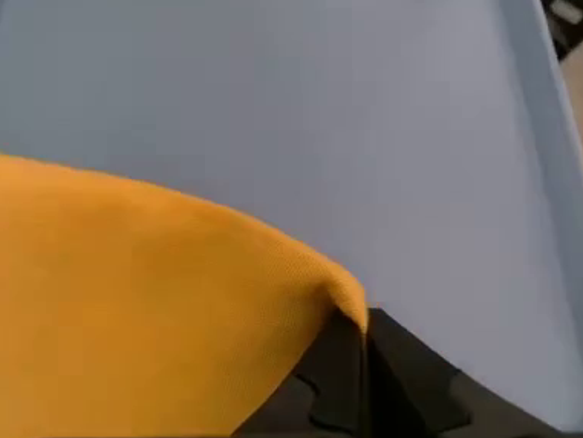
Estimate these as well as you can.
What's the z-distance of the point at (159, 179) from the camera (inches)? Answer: 8.5
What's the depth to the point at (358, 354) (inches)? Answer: 3.2
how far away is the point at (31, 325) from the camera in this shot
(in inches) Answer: 5.0
